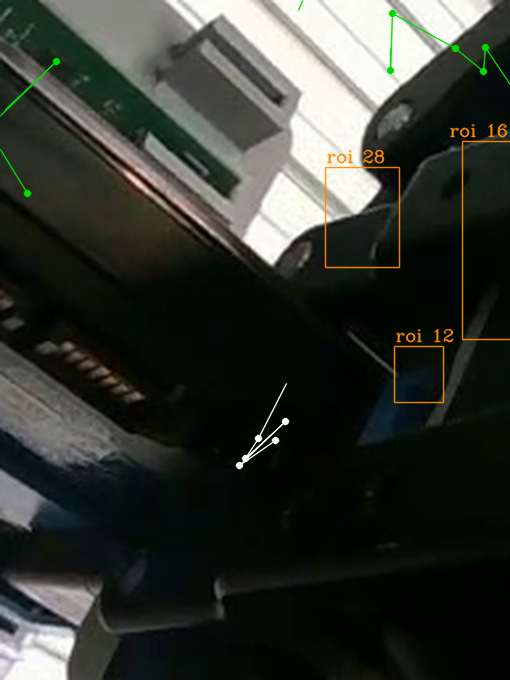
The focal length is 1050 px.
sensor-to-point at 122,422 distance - 11.7cm.
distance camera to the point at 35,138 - 10.5cm.
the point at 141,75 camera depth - 32.4cm.
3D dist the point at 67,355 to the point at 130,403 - 0.9cm.
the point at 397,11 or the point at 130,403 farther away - The point at 397,11.
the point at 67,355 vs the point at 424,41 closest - The point at 67,355.
